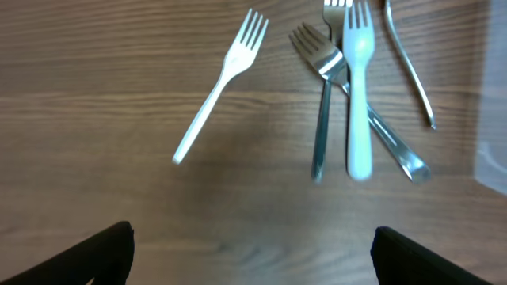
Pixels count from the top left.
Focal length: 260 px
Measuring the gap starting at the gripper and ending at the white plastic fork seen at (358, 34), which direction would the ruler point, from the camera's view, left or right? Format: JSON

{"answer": "right"}

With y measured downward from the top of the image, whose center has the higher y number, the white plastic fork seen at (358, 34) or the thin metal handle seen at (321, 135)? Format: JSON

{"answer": "the thin metal handle"}

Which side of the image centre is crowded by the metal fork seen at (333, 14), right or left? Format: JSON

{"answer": "right"}

